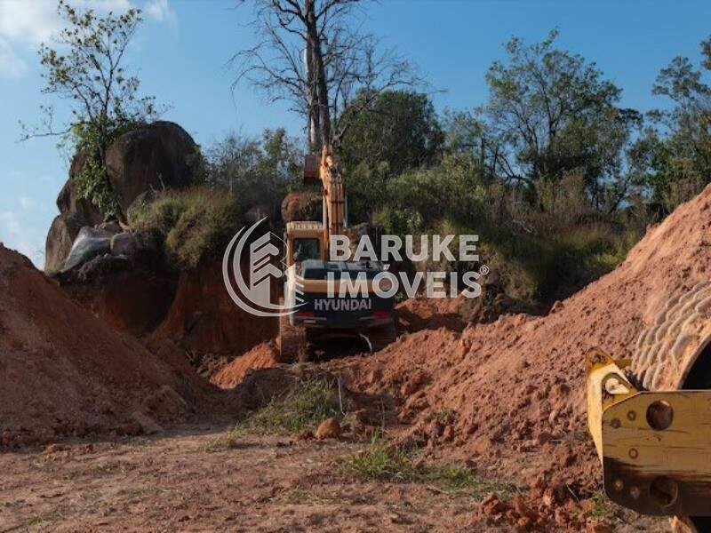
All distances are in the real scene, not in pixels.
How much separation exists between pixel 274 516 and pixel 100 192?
67.1 feet

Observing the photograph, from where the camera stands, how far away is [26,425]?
23.7 ft

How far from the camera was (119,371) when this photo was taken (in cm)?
891

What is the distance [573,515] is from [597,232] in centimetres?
1373

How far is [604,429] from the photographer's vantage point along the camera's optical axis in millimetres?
2709

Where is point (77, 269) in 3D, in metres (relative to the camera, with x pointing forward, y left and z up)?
(17.58, 5.96, -0.07)

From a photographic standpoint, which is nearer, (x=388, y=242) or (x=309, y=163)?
(x=309, y=163)

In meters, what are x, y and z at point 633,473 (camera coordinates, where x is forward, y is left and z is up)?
(2.70, -0.91, -0.68)

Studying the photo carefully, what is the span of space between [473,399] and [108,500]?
2.88m

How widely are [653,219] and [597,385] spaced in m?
15.4

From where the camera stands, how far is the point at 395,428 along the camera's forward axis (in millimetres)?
6875

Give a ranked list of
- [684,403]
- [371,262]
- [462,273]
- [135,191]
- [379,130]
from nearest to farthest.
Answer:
[684,403] → [371,262] → [462,273] → [135,191] → [379,130]

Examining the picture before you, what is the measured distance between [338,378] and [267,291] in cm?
1003

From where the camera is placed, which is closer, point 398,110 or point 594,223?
point 594,223

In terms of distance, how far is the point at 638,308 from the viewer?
235 inches

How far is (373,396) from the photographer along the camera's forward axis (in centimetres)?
823

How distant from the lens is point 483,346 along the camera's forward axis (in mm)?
8195

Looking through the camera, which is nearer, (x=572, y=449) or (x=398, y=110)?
(x=572, y=449)

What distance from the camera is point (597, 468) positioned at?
4352mm

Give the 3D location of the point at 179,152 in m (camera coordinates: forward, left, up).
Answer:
(23.47, 5.05, 3.27)

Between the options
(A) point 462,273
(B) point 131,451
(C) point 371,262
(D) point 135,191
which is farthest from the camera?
(D) point 135,191

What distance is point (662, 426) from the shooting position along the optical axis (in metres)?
2.69

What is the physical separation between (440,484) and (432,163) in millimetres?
24612
